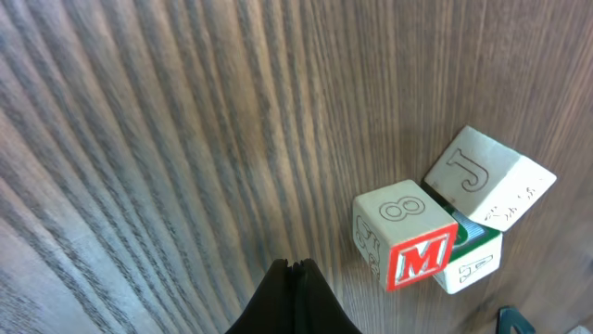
- In the real world, how wide is the cube @ (404, 228), in cm? Roughly is fine. Just the number.
= 4
- camera to the cube @ (404, 228) distance pls
(in cm) Roughly is fine. Just the number.
= 11
